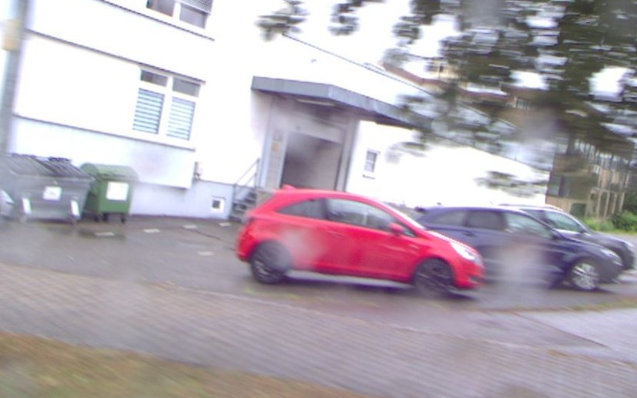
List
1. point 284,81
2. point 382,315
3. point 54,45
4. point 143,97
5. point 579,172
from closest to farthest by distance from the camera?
1. point 579,172
2. point 382,315
3. point 54,45
4. point 143,97
5. point 284,81

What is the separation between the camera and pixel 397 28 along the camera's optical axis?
5.63 meters

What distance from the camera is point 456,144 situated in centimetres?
450

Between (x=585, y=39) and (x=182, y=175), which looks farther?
(x=182, y=175)

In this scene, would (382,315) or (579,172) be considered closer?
(579,172)

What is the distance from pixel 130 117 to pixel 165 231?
364 centimetres

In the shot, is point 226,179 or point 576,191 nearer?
point 576,191

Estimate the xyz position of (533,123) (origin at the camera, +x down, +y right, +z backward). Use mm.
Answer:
(-453, 1352, -4755)

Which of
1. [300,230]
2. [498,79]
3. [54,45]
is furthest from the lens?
[54,45]

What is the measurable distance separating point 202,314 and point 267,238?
3.67 meters

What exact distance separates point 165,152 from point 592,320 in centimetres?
1472

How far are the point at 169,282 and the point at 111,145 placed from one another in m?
11.2

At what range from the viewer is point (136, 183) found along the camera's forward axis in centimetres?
2026

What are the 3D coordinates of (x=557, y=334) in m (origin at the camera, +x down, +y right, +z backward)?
(1.61, 2.93, -9.26)

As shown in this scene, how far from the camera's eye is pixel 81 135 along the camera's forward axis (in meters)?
20.1

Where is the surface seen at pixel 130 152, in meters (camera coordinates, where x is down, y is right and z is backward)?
(-1.24, -5.28, -21.37)

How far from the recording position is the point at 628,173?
4.90 meters

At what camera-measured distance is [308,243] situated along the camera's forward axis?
38.0 feet

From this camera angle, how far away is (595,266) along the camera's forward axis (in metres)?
14.7

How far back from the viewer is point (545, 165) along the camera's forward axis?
16.0ft

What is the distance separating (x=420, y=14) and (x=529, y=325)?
18.7 feet

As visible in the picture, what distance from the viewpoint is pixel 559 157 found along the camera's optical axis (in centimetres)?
473

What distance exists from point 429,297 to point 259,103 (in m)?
15.0
